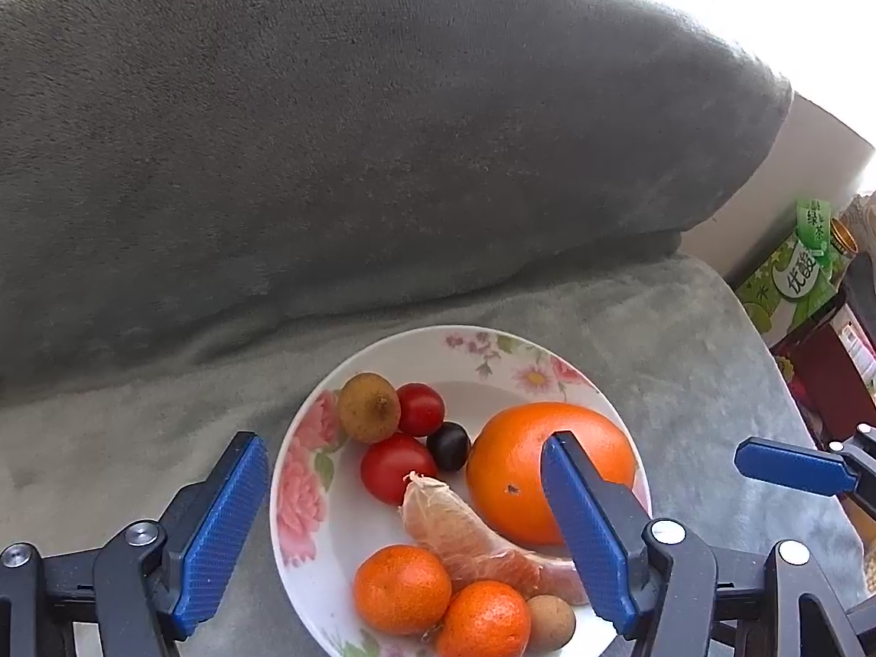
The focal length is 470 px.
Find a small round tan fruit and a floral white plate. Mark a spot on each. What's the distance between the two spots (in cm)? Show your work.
Small round tan fruit: pixel (369, 408), depth ~ 18.9 cm
Floral white plate: pixel (327, 522), depth ~ 18.2 cm
Difference across the image ~ 5.2 cm
Depth difference = 18.9 - 18.2 = 0.7 cm
Total distance = sqrt(difference across the image**2 + depth difference**2) = sqrt(5.2**2 + 0.7**2) = 5.2 cm
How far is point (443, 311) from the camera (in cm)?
28.1
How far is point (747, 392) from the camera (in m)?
0.295
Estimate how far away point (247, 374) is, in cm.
22.7
